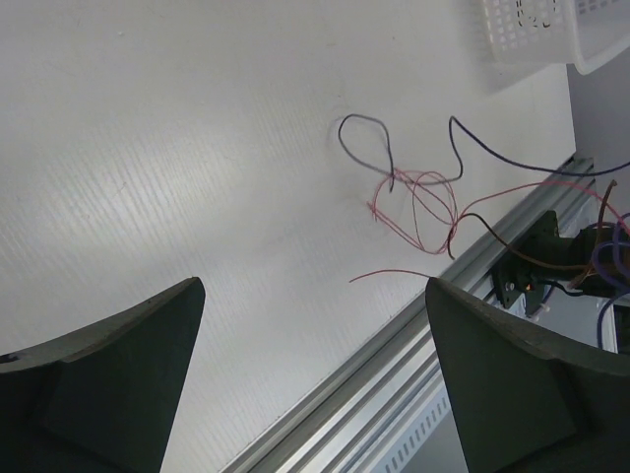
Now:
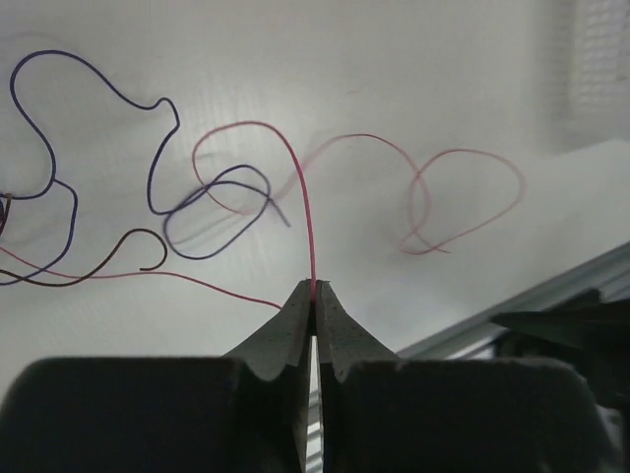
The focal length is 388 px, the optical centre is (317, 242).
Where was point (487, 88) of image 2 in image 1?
[437, 37]
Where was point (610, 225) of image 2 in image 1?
[550, 154]
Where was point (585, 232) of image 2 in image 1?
[534, 162]
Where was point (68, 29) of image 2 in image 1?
out of view
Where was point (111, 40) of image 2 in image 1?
out of view
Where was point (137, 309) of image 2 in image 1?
hidden
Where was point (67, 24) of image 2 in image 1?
out of view
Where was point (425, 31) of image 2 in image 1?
out of view
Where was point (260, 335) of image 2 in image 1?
on the gripper
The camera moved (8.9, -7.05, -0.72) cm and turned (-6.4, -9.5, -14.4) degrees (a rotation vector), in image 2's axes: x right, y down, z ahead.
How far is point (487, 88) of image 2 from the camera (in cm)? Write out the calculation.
Same point in image 1: (437, 37)
Lens distortion: small
Without the rotation = (437, 37) rotated by (6.4, 9.5, 14.4) degrees = (585, 9)
Shift in x = 585 − 487 = 98 px
Pixels from centre = 585 − 317 = 268 px
Depth = (focal length × move right − pixels from centre × move ahead) / shift = (388 × 8.9 − 268 × (-0.72)) / 98 = (3453.2 − (-192.96)) / 98 = 3646.16 / 98 = 37.2 cm
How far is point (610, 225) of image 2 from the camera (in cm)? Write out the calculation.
Same point in image 1: (550, 154)
Lens distortion: small
Without the rotation = (550, 154) rotated by (6.4, 9.5, 14.4) degrees = (679, 173)
Shift in x = 679 − 610 = 69 px
Pixels from centre = 679 − 317 = 362 px
Depth = (focal length × move right − pixels from centre × move ahead) / shift = (388 × 8.9 − 362 × (-0.72)) / 69 = (3453.2 − (-260.64)) / 69 = 3713.84 / 69 = 53.8 cm
